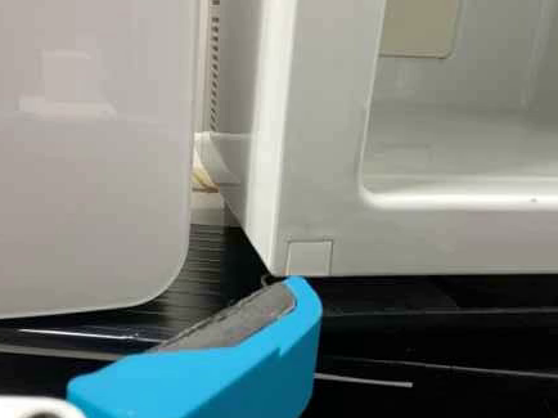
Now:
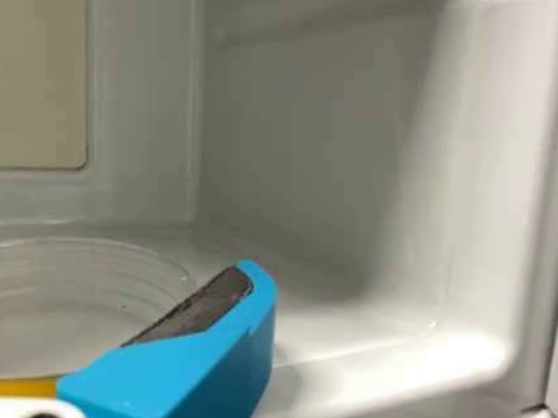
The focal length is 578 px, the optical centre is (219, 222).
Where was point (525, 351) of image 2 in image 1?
out of view
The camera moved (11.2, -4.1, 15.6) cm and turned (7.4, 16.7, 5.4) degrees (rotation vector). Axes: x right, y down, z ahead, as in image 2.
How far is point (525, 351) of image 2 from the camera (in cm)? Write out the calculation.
In image 1: out of view, so can't triangulate
Estimated depth ≈ 18.4 cm
